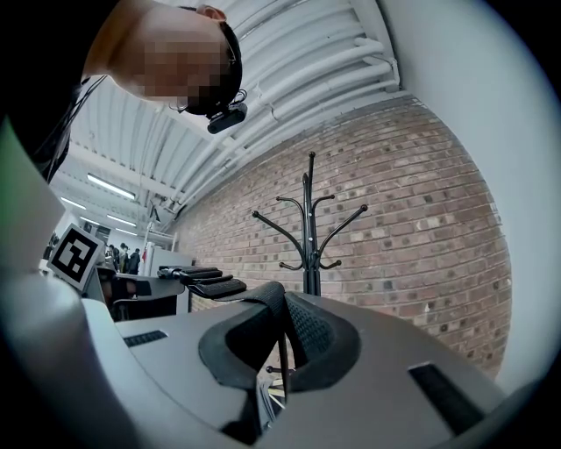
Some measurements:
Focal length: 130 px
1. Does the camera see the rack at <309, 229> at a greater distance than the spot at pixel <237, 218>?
nope
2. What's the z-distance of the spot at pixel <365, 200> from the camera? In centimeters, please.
61.1 centimeters
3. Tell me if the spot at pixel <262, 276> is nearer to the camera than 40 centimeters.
nope
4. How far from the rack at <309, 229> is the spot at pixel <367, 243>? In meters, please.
0.343 meters
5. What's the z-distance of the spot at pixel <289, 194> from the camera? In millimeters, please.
924 millimeters
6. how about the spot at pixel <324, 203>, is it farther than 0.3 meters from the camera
yep
